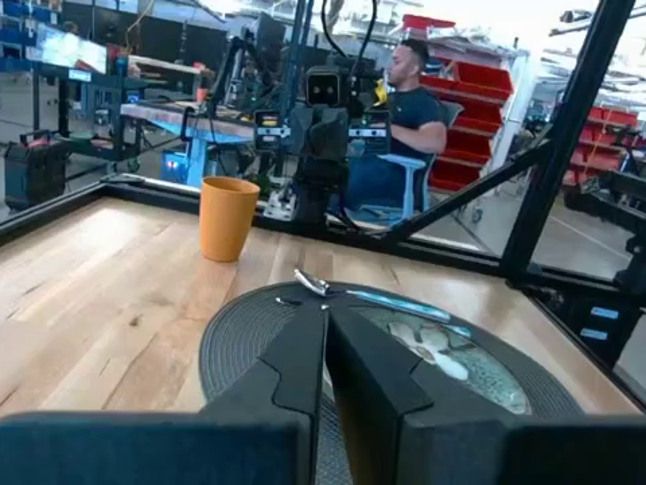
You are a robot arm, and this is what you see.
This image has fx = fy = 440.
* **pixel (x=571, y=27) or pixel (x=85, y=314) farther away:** pixel (x=571, y=27)
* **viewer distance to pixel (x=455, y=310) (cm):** 62.4
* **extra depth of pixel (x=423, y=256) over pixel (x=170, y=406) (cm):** 48.0
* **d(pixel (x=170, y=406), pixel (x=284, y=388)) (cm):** 30.0
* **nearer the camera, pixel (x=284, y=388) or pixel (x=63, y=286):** pixel (x=284, y=388)
